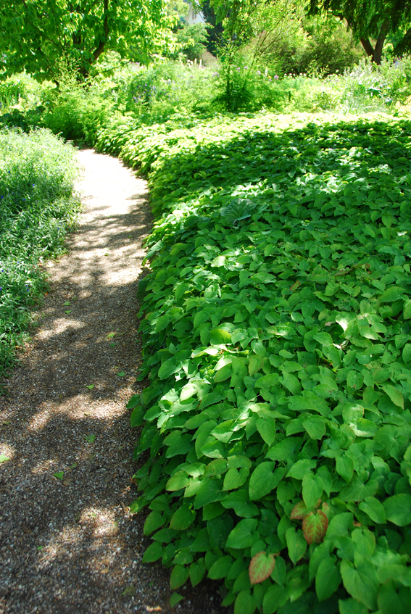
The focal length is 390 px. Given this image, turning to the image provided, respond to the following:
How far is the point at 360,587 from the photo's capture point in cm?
118

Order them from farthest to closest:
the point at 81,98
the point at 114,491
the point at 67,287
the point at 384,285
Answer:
the point at 81,98 → the point at 67,287 → the point at 384,285 → the point at 114,491

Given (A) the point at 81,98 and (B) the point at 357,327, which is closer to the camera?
(B) the point at 357,327

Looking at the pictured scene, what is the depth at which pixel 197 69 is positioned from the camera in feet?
48.8

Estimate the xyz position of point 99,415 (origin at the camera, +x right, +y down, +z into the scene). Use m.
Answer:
(-0.67, 0.68, 2.50)

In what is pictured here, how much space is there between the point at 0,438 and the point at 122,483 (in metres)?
0.83

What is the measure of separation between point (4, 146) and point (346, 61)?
19.6 meters

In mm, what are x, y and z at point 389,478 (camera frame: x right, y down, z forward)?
(689, 643, 1474)

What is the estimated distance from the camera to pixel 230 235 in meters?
3.34

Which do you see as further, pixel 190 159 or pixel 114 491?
pixel 190 159

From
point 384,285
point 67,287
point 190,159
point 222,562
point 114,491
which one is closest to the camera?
point 222,562

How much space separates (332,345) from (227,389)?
24.3 inches

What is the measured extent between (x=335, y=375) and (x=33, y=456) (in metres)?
1.72

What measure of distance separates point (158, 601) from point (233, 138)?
6662 millimetres

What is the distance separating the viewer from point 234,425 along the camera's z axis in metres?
1.75

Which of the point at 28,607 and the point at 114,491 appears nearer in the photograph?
the point at 28,607

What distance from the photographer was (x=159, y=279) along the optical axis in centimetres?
331

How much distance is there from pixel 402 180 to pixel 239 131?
4105 mm

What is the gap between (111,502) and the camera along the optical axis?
1971 mm

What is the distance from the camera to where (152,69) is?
12.4 metres

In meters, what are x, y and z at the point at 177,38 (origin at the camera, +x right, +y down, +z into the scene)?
(-2.23, -21.74, 31.94)

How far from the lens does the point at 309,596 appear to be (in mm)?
1290

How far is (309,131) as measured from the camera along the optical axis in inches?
266
